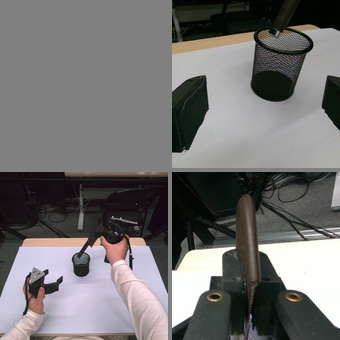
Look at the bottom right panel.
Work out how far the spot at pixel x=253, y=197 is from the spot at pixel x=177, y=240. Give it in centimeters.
I'd say 73.0 cm.
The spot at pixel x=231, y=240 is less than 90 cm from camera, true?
Nope.
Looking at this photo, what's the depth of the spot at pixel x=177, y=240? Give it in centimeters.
Estimated at 155.6 cm.
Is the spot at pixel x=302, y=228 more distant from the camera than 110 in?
Nope.
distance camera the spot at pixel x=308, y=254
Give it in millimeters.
Estimated at 443 mm.
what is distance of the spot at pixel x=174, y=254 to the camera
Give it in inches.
59.8 in from the camera.
